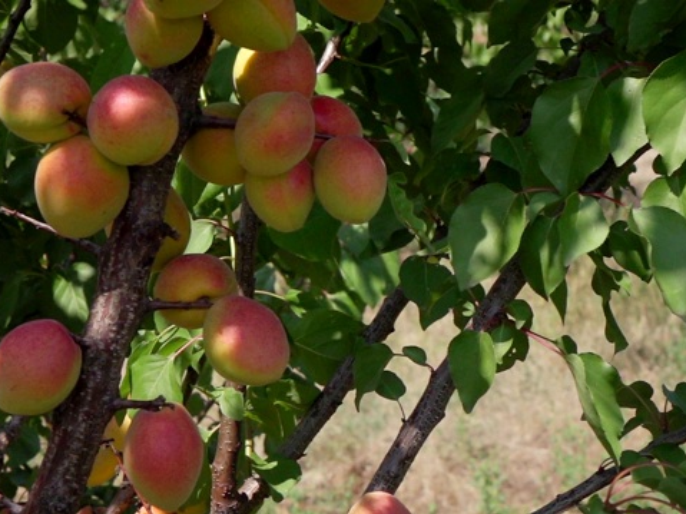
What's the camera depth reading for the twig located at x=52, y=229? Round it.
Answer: about 86 cm
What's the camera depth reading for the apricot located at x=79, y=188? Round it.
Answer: about 82 cm
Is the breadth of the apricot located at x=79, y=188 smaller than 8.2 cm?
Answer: yes
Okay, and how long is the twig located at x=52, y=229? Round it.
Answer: about 5 cm
